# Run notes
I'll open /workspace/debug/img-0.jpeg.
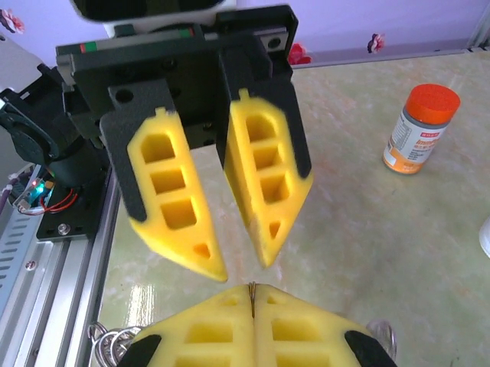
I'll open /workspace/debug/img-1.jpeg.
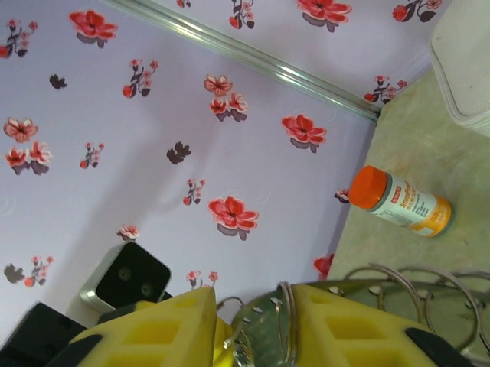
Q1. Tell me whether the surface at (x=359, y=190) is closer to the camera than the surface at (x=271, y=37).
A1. Yep.

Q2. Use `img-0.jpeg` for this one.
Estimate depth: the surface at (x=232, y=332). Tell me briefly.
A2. Its depth is about 6.8 cm.

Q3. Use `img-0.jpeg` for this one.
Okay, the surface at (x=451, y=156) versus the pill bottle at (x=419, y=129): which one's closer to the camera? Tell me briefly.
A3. Closer: the pill bottle at (x=419, y=129)

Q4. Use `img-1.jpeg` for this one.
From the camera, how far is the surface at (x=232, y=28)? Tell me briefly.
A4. It's about 70.7 cm away.

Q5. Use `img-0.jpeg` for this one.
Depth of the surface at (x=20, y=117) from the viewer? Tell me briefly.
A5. 29.1 cm.

